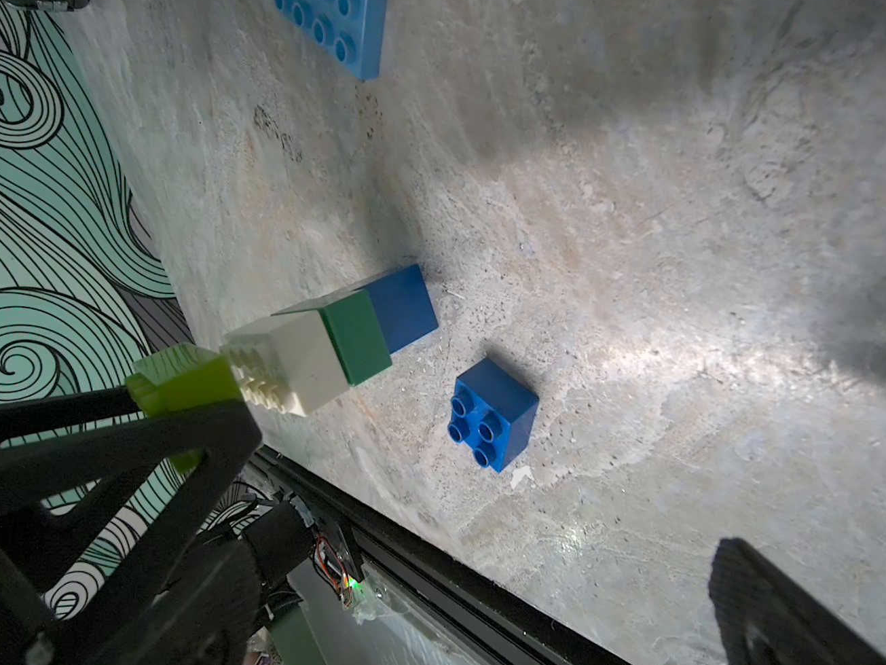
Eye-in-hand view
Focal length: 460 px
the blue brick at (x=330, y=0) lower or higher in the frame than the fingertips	higher
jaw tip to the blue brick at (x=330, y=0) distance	19.7 cm
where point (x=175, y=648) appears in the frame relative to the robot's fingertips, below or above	below
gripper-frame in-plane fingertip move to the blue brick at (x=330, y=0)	left: 6.1 cm; up: 10.8 cm
